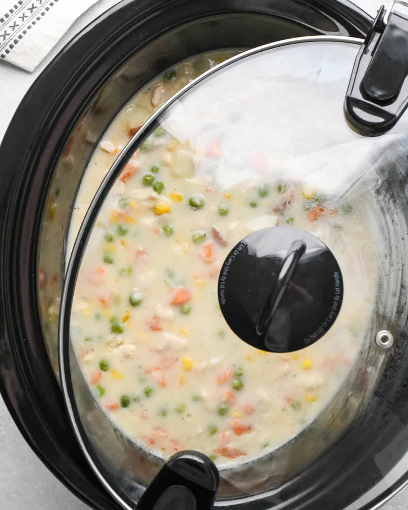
Tell me how wide the black lid knob is. I need it in m.
Answer:
Probably around 0.074 m.
Find the depth of the black lid knob. I need it in m.
Answer:
Depth: 0.482 m.
Quick question, how long is the lid handle @ column 280, row 286? I need it in m.
Answer:
It's about 0.060 m long.
How far back from the lens is the lid handle @ column 280, row 286? I need it in m.
Answer:
I'd say 0.482 m.
